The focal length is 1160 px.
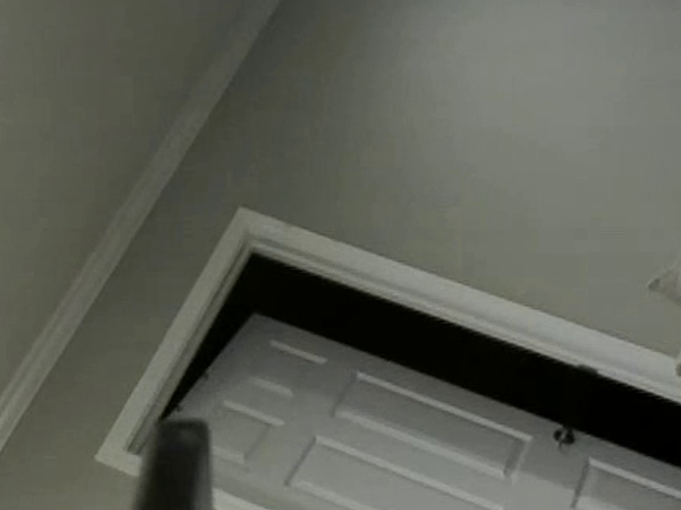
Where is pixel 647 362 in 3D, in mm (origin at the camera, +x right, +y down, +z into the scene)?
(861, 305, 3264)

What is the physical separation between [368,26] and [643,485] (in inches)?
72.20

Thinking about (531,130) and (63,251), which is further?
(531,130)

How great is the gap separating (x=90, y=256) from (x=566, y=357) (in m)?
1.461

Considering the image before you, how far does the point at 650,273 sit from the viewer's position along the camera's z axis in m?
3.438

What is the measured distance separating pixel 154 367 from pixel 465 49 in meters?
1.563

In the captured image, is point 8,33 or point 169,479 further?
point 8,33

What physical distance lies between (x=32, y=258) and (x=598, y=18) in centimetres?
208.7

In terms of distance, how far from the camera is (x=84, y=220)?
3.456 meters

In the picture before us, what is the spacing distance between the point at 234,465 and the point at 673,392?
1.253m

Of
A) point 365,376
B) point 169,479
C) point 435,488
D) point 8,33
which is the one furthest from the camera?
point 365,376

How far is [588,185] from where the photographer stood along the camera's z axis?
3.644 meters

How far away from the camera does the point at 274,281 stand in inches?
144.94

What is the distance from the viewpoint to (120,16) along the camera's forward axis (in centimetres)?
332.4

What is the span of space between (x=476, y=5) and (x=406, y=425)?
156.2 cm

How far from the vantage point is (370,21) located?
416.8 cm

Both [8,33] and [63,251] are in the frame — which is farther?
[63,251]

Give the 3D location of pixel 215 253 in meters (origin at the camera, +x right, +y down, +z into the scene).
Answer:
(-0.385, -0.002, 3.577)

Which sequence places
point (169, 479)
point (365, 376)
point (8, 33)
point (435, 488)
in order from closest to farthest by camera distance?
point (169, 479) → point (8, 33) → point (435, 488) → point (365, 376)

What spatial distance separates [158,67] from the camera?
11.933ft

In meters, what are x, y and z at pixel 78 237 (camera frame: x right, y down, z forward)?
(-0.783, -0.050, 3.466)

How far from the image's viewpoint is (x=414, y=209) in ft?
11.947

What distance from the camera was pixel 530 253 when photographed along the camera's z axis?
3504 millimetres
